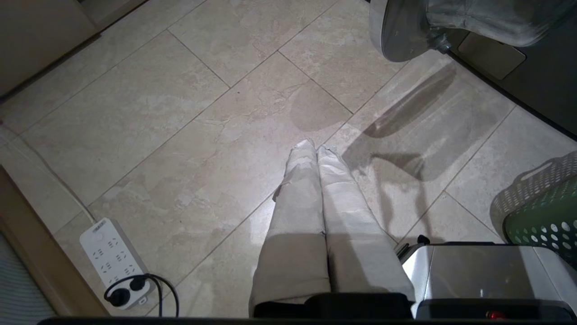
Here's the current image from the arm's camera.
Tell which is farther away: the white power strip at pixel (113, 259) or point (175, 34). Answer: point (175, 34)
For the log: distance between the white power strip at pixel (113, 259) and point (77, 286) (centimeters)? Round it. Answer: 10
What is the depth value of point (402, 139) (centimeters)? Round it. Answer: 86
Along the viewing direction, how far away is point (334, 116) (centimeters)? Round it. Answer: 88
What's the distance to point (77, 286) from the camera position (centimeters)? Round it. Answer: 73
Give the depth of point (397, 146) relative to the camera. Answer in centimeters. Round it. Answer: 85
